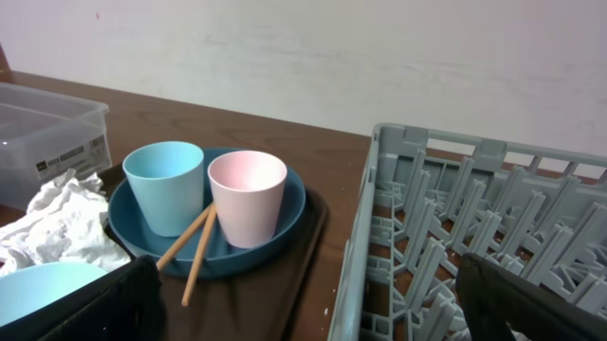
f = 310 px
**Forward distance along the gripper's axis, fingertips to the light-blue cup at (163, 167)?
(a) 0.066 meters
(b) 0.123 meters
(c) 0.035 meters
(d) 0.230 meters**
d

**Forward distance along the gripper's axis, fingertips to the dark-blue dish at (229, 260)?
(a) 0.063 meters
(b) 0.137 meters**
b

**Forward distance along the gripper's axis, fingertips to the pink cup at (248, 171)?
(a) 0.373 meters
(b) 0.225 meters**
b

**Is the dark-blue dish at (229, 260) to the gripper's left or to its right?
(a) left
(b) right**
a

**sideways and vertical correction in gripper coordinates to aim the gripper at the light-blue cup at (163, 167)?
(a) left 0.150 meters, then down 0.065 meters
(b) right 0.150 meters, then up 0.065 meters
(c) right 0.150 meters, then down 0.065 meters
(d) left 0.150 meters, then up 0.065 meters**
a

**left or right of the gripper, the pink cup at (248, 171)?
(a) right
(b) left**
b

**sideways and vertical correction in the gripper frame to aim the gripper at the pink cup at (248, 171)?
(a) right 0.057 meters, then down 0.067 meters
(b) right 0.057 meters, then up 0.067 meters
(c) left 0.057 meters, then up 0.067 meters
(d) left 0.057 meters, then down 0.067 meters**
d

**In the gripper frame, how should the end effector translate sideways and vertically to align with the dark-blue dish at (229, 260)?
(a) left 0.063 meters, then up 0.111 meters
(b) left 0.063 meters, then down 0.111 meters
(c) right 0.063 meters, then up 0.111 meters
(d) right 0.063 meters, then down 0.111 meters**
b

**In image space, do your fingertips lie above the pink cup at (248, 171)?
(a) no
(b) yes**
a

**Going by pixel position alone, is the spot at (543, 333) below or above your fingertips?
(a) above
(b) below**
b

